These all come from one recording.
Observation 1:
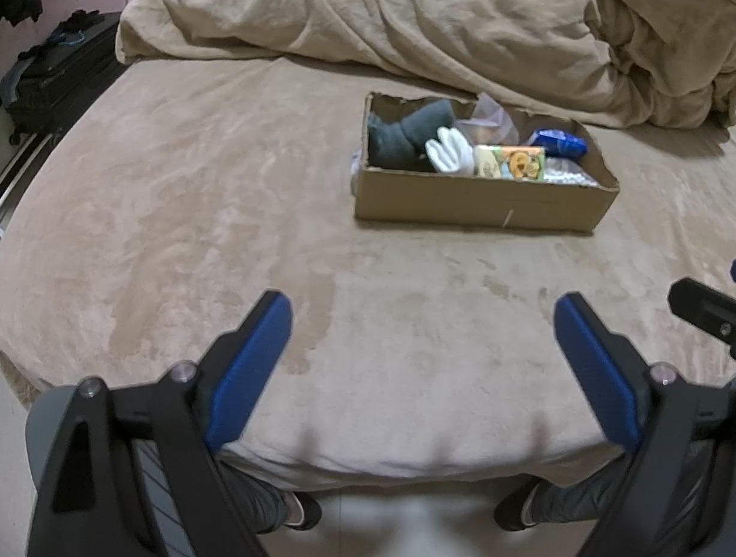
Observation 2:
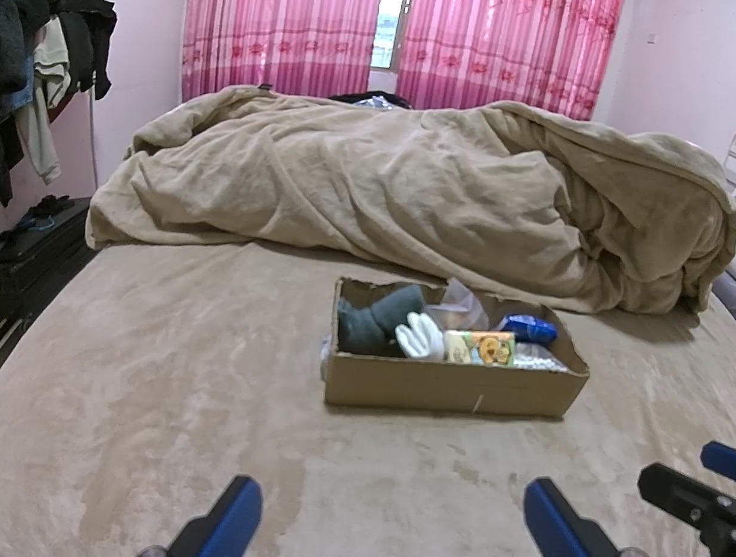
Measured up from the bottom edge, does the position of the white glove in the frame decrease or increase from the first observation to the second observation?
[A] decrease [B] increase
A
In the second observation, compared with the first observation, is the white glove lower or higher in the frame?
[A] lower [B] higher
A
